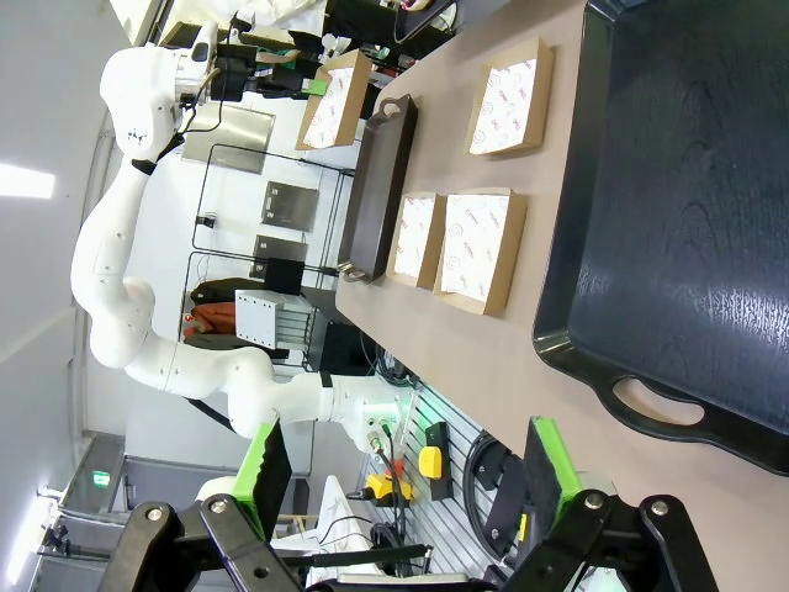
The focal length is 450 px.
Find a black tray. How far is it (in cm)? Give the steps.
Location: (358, 255)
Edges: (359, 278), (395, 99)
Size in the image = √((395 − 359)² + (278 − 99)²) = 183 px
True size ≈ 40.4 cm
Depth = focal length × true size / size in the image = 450 × 40.4 / 183 = 99.3 cm
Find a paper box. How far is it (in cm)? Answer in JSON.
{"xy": [333, 114], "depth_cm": 57.8}
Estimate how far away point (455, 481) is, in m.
0.779
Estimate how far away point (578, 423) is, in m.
0.367
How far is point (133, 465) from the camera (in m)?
3.704
